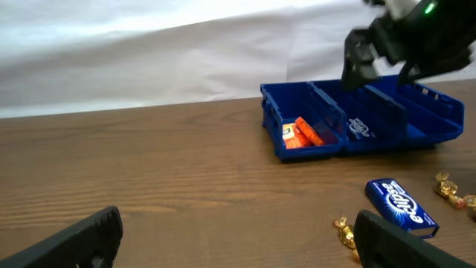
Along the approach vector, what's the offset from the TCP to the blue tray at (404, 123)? 288 millimetres
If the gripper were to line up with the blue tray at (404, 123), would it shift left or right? right
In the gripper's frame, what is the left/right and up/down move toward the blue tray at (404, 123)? right by 250 millimetres, down by 78 millimetres
